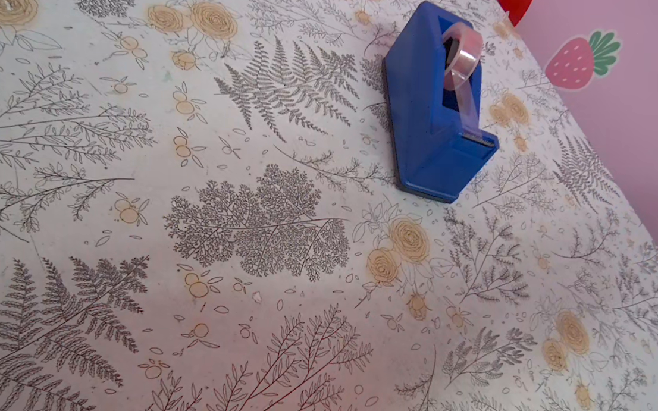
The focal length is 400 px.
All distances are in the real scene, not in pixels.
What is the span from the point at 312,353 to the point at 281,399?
34 millimetres

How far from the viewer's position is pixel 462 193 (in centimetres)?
38.5

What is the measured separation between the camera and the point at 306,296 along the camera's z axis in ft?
0.846

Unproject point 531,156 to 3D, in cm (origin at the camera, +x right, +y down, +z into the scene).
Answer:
(22.5, -4.6, 47.5)

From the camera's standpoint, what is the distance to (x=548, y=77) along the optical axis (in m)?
0.645

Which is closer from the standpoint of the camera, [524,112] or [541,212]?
[541,212]

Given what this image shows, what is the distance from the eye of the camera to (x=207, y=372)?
0.682ft

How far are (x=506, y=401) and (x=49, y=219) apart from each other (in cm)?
32.4

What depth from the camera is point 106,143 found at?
250mm

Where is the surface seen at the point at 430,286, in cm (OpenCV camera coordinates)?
(7.8, 6.1, 31.1)

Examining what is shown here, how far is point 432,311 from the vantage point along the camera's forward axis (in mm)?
300

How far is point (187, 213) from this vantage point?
251 mm

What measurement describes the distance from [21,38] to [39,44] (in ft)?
0.033

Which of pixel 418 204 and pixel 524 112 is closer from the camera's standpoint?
pixel 418 204

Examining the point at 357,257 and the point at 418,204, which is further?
the point at 418,204

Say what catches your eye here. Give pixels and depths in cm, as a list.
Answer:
- blue tape dispenser [436, 105]: 33.6 cm

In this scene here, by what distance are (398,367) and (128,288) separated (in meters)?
0.177

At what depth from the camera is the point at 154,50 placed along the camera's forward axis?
30.5 cm
